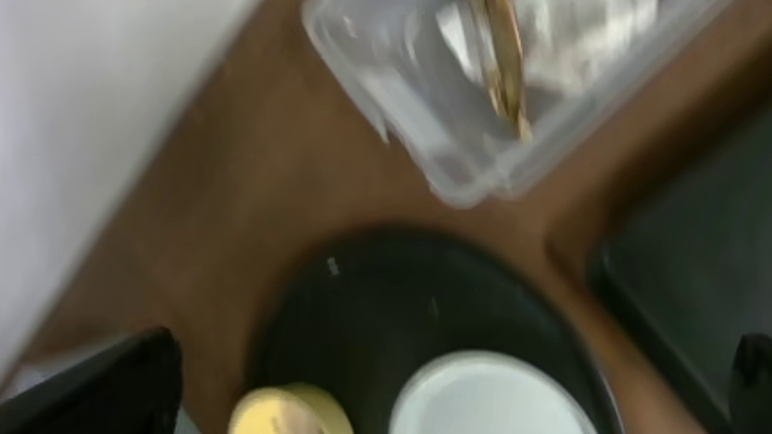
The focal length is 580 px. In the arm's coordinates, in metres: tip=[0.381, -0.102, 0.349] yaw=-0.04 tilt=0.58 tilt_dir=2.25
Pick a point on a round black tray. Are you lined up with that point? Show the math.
Round black tray: at (404, 298)
Where the gripper would land: (647, 197)
Error right in the image: about -0.200 m
Error up in the image: about -0.095 m
Image right, in the arm's axes = (cos(yaw), sin(yaw)) = (cos(-0.04), sin(-0.04)) = (0.999, -0.040)
Image up, in the arm's axes = (-sin(yaw), cos(yaw)) = (0.040, 0.999)
Move = error right * image right + error up * image up = -0.200 * (0.999, -0.040) + (-0.095) * (0.040, 0.999) = (-0.204, -0.087) m
Goal = tip + move = (0.381, -0.102) + (-0.204, -0.087) = (0.177, -0.189) m
Distance to move = sqrt((-0.204)^2 + (-0.087)^2) = 0.222 m
Lined up (within 0.02 m)? 0.222 >= 0.02, so no
